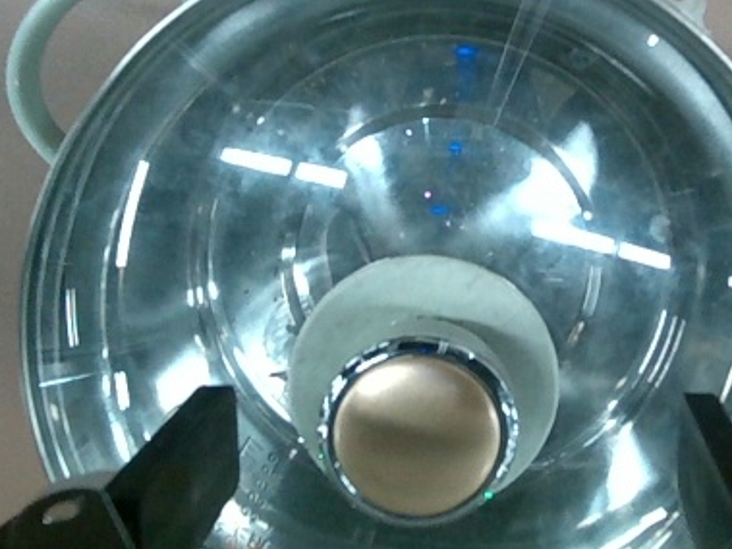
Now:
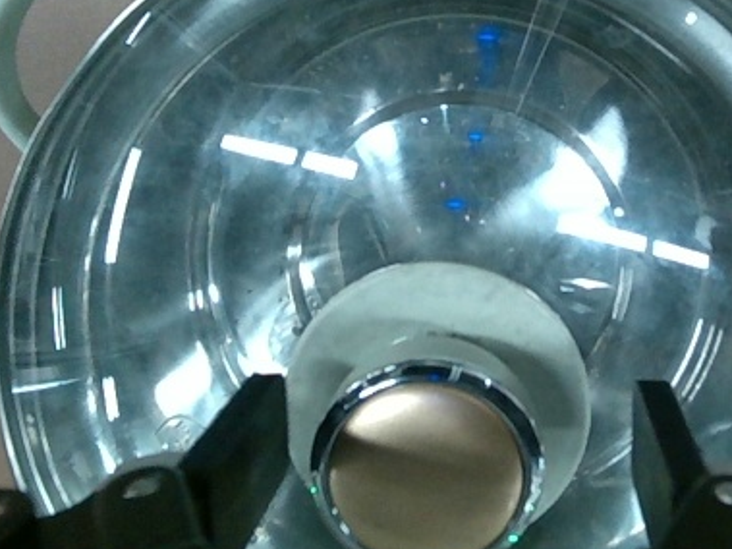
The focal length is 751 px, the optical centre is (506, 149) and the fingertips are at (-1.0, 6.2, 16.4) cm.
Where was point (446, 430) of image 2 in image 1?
[435, 397]
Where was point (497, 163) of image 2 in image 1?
[476, 171]
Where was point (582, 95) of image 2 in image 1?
[552, 108]
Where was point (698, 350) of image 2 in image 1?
[662, 339]
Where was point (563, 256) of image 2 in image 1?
[534, 250]
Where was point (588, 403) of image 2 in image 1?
[557, 380]
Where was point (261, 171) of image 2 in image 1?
[259, 180]
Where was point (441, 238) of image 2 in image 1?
[427, 236]
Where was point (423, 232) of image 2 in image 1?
[407, 236]
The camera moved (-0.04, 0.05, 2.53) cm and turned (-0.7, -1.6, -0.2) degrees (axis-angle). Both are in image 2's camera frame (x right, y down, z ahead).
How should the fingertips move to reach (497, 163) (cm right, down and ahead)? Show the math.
In image 1: (476, 171)
Lens distortion: small
With the camera's turn undone = (476, 171) rotated by (0.7, 1.6, 0.2) degrees = (497, 162)
Parallax in y = 162 - 163 = -1 px, too small to triangulate
Depth by eye ≈ 26.4 cm
Right of the camera = (x - centre x) * depth / focal length = (497 - 506) * 26.4 / 751 = -0.3 cm
Down from the camera = (y - centre y) * depth / focal length = (163 - 149) * 26.4 / 751 = 0.5 cm
From the fingertips = (right, down, depth) - fingertips = (-0.3, 0.5, 26.4) - (-1.0, 6.2, 16.4) = (0.7, -5.7, 10.0) cm
Between the fingers? no
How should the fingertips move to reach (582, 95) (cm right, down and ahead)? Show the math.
In image 1: (552, 108)
Lens distortion: small
With the camera's turn undone = (552, 108) rotated by (0.7, 1.6, 0.2) degrees = (573, 99)
Parallax in x = 573 - 582 = -9 px, too small to triangulate
Depth by eye ≈ 24.5 cm
Right of the camera = (x - centre x) * depth / focal length = (582 - 506) * 24.5 / 751 = 2.5 cm
Down from the camera = (y - centre y) * depth / focal length = (95 - 149) * 24.5 / 751 = -1.8 cm
From the fingertips = (right, down, depth) - fingertips = (2.5, -1.8, 24.5) - (-1.0, 6.2, 16.4) = (3.5, -8.0, 8.1) cm
Between the fingers? no
